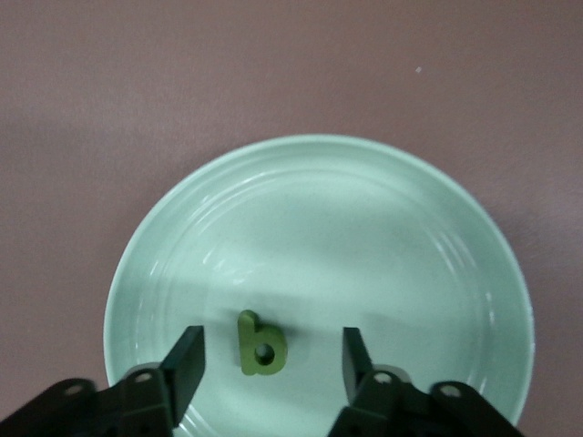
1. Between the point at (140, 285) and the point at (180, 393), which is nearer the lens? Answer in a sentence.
That's the point at (180, 393).
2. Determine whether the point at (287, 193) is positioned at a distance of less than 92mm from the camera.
No
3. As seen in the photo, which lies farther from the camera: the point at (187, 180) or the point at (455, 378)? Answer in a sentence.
That would be the point at (455, 378).
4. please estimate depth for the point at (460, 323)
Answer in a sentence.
The depth is 181mm.
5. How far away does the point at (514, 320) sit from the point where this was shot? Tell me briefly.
Roughly 162mm from the viewpoint.
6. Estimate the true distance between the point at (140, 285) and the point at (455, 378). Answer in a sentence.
They're about 167mm apart.
